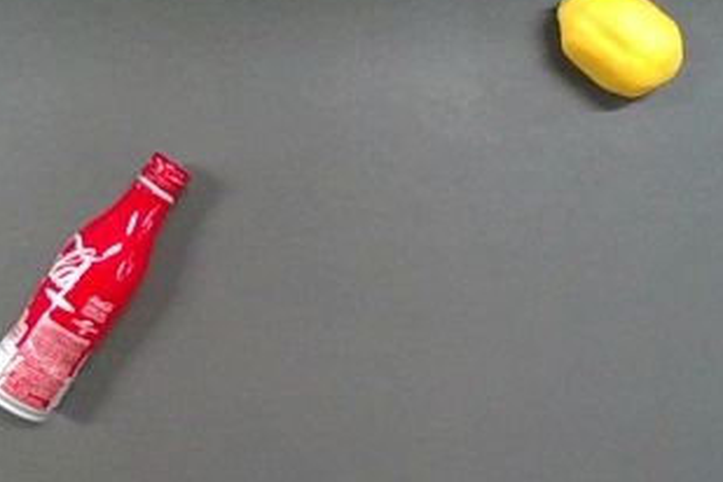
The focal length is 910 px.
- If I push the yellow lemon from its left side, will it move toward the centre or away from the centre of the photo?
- away from the centre
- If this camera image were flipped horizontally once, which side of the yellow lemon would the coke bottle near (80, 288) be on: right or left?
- right
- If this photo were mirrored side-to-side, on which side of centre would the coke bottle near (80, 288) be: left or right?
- right
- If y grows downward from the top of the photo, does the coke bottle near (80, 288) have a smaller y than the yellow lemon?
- no
